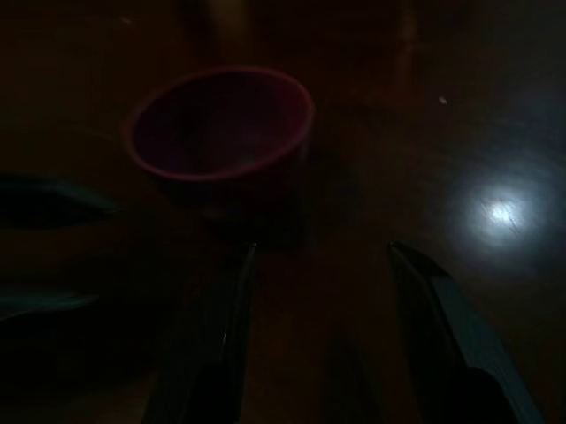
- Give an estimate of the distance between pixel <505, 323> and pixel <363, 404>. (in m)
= 0.071
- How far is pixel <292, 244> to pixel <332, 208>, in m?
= 0.033
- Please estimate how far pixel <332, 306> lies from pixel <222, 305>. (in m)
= 0.097
